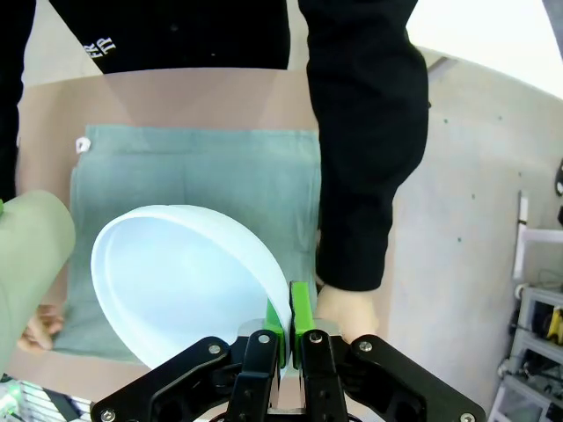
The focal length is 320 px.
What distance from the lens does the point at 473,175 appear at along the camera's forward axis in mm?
1454

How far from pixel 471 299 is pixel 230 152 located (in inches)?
61.36

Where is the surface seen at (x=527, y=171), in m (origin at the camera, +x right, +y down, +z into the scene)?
(1.432, -0.271, 1.498)

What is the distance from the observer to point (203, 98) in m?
0.465

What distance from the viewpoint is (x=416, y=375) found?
85mm

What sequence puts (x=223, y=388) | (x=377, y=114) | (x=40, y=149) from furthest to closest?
(x=40, y=149) → (x=377, y=114) → (x=223, y=388)

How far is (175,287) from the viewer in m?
0.167

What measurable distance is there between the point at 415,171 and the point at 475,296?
2.483ft

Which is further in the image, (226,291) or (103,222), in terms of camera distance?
(103,222)

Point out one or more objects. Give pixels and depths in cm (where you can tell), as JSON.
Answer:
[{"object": "sleeve", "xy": [361, 149]}, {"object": "teal mat", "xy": [221, 168], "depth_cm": 45.8}]

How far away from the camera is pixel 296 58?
1.314 meters

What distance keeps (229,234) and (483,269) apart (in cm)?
174.6

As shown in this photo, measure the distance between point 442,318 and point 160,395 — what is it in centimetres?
167.5

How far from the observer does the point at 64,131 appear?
1.452 ft

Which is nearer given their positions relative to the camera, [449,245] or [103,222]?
[103,222]

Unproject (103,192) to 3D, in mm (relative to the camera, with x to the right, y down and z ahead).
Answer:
(-287, -40, 446)

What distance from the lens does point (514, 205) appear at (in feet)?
4.875

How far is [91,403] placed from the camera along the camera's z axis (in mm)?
580
